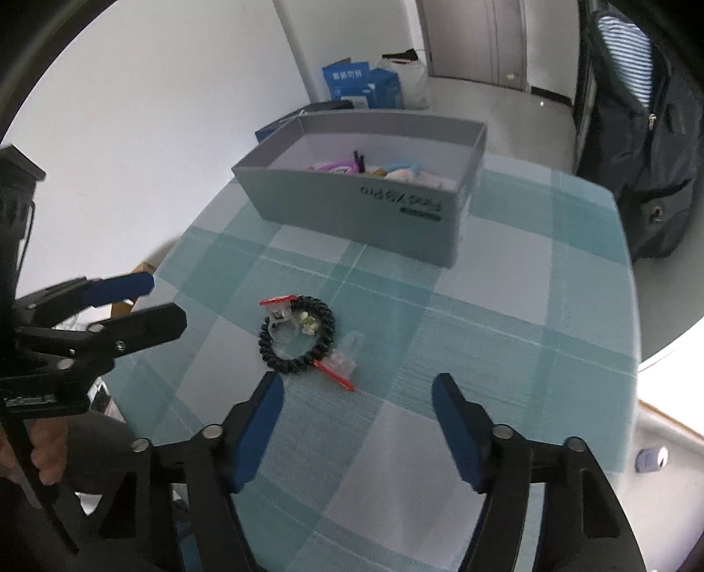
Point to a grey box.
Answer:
[352,211]

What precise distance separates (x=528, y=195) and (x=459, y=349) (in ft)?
0.510

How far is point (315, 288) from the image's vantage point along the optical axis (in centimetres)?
18.6

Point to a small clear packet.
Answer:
[340,363]

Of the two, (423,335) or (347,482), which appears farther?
(423,335)

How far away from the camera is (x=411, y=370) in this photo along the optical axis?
14.4cm

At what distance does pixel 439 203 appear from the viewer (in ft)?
0.414

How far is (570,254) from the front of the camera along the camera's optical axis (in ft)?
0.496

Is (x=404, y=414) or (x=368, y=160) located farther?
(x=368, y=160)

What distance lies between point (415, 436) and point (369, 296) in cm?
9.0

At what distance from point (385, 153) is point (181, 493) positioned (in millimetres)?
324

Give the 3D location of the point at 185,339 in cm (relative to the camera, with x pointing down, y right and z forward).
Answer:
(2.8, -14.5, 19.1)

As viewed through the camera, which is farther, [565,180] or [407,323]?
[565,180]

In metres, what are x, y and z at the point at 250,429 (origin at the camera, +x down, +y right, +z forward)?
(0.041, -0.036, 0.078)

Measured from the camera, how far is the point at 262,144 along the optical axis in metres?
0.202

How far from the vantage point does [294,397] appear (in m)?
0.150

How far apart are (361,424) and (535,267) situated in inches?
5.84

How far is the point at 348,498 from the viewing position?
11.5 centimetres

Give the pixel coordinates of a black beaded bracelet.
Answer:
(288,365)

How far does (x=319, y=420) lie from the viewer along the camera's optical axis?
140mm
